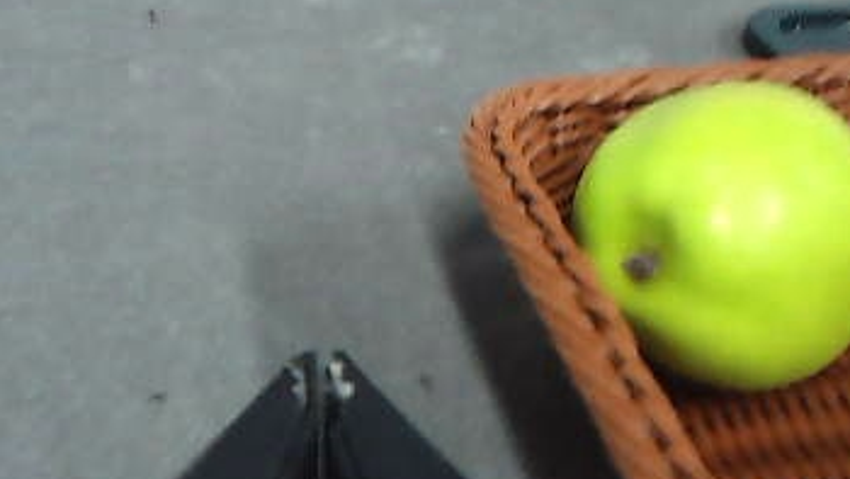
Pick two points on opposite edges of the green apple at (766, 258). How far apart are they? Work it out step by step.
True size ≈ 7.2 cm
Edge pixels: (649, 106), (840, 354)
Apparent size = √((840 - 649)² + (354 - 106)²) = 313 px
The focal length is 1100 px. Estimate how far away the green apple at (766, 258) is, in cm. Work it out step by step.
Distance = focal length · true size / apparent size = 1100 · 7.2 / 313 = 25.3 cm
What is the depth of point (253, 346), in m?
0.318
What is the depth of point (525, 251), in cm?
24.9
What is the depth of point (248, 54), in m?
0.471
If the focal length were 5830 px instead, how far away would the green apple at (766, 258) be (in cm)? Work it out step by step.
Distance = focal length · true size / apparent size = 5830 · 7.2 / 313 = 134.1 cm
